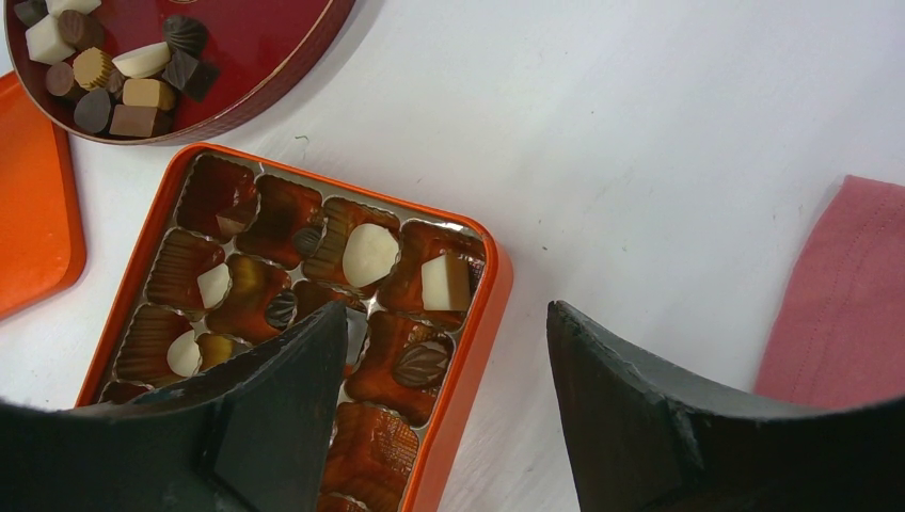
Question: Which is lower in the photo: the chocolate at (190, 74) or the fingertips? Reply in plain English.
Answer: In the photo, the fingertips appear lower than the chocolate at (190, 74).

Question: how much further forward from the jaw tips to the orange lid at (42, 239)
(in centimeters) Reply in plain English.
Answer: The gripper's remaining advance to be level with the orange lid at (42, 239) is 13.7 cm.

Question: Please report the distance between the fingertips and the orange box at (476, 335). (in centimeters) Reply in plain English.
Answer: Right now, the orange box at (476, 335) is 6.8 cm from the gripper tips.

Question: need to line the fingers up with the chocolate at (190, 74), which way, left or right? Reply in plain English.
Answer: In this image, the chocolate at (190, 74) sits on the gripper's left.

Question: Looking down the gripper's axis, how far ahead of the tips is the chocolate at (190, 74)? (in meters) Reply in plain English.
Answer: Projected onto the approach axis, the distance from the fingertips to the chocolate at (190, 74) comes to 0.200 m.

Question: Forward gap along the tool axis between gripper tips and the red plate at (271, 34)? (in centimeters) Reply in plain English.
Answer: Along the gripper's pointing direction, the red plate at (271, 34) lies ahead of the fingertips by 22.6 cm.

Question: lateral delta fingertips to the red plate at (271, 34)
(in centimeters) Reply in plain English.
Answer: The lateral offset of the red plate at (271, 34) from the gripper fingertips is 11.7 cm left.

